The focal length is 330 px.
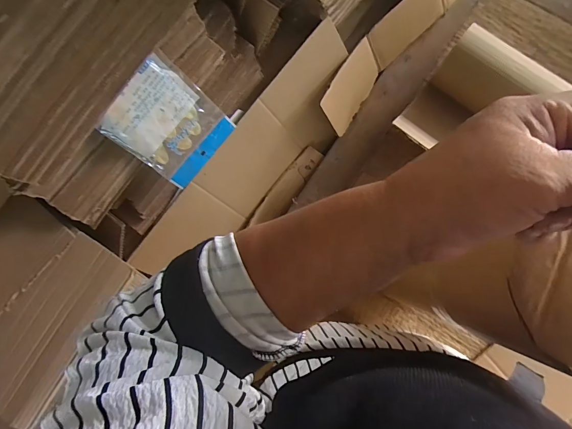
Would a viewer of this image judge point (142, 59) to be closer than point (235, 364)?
No

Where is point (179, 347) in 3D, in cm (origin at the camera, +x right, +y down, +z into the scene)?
(-6.7, 8.4, 20.9)

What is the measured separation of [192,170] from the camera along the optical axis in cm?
54.6

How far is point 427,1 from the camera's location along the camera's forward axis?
680 millimetres

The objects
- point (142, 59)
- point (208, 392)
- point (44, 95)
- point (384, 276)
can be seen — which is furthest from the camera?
point (142, 59)

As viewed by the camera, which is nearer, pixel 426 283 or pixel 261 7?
pixel 426 283

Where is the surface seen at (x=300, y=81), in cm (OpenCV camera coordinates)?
(2.8, -25.2, 62.1)

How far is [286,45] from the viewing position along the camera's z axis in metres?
0.633

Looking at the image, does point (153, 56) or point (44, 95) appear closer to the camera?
point (44, 95)

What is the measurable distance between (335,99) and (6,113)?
50.2cm

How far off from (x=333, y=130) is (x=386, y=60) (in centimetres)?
19.7

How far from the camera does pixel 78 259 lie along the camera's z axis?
18.80 inches

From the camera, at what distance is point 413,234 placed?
17.3cm

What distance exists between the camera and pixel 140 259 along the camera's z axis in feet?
1.883

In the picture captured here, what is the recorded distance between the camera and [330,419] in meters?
0.189

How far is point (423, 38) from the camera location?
722mm

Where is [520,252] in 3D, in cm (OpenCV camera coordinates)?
(16.3, 2.6, 23.0)

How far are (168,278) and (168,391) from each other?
0.295 feet

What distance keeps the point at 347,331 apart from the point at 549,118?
353mm

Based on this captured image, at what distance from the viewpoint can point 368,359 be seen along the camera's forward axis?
0.325 metres

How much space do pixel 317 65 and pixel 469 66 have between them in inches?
11.96

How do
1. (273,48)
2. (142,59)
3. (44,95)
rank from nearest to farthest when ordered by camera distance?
1. (44,95)
2. (142,59)
3. (273,48)

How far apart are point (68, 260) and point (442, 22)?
0.860m
